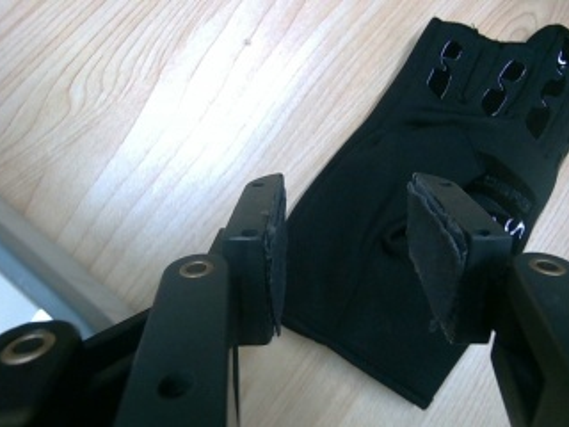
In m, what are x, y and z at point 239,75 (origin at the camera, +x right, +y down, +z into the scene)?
(-0.024, -0.073, 0.208)

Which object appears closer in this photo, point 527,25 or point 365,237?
point 365,237

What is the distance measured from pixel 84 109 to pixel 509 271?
0.204 metres

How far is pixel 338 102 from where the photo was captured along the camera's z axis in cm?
20.4

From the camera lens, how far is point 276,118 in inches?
7.93

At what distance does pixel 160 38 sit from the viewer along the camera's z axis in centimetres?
21.4

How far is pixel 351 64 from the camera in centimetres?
21.0

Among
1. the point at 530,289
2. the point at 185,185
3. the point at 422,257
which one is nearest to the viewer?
the point at 530,289

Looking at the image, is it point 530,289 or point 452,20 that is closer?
point 530,289

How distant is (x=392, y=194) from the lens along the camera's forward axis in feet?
0.571

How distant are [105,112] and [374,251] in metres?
0.149

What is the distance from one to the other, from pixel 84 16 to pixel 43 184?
9.5cm

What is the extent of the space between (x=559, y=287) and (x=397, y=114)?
5.59 inches

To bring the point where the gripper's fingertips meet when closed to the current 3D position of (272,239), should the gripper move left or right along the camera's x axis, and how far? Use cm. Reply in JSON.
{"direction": "left", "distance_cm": 1.8}

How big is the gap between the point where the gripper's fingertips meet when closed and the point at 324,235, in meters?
0.068

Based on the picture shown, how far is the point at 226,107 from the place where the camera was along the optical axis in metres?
0.203

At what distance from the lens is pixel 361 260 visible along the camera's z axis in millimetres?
167

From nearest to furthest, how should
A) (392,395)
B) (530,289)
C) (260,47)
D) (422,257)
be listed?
(530,289)
(422,257)
(392,395)
(260,47)

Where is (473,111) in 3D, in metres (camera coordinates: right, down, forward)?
(0.097, -0.052, 0.188)

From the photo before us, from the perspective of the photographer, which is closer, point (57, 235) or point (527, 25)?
point (57, 235)

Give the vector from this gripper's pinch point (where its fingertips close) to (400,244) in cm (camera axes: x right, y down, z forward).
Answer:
(3.6, 1.8, 5.9)

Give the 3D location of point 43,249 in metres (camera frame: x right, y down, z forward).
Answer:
(-0.098, 0.015, 0.167)

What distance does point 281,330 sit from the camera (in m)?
0.174

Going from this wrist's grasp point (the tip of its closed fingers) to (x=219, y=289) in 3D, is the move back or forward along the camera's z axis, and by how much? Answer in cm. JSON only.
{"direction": "back", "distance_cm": 3.6}

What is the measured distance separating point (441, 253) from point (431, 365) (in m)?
0.093

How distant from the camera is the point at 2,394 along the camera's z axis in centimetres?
5.2
